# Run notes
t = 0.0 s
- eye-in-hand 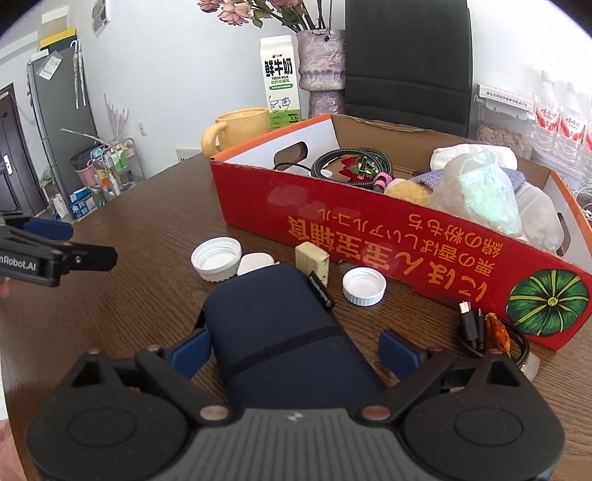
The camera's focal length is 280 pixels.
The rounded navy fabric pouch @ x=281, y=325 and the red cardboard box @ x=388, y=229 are 8.9 cm apart.
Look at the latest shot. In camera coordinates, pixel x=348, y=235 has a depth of 19.0 cm.
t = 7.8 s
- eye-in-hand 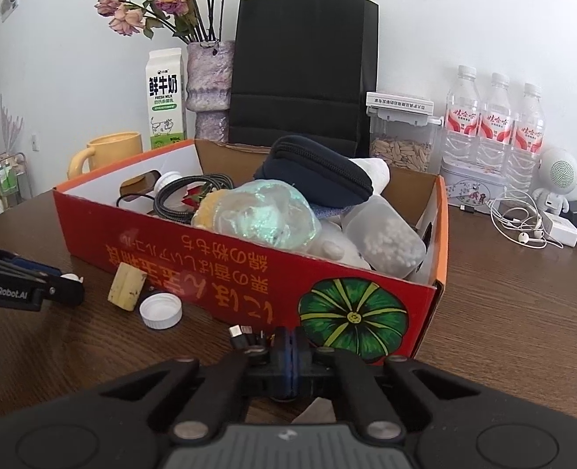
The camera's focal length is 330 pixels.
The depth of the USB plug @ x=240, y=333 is 12.9 cm.
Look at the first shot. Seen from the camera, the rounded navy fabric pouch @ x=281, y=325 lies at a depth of 14.2 cm.
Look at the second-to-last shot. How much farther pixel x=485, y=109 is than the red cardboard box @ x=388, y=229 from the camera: 16.5 cm.
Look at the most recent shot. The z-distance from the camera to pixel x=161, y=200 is 34.3 cm.
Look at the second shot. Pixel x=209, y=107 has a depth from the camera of 61.3 cm.
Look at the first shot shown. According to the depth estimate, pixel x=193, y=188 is 37.2 cm from the camera.
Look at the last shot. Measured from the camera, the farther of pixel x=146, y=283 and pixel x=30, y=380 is pixel x=146, y=283.
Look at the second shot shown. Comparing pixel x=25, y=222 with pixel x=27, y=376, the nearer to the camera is pixel x=27, y=376.
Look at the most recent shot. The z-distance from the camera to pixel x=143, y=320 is 20.8 cm.
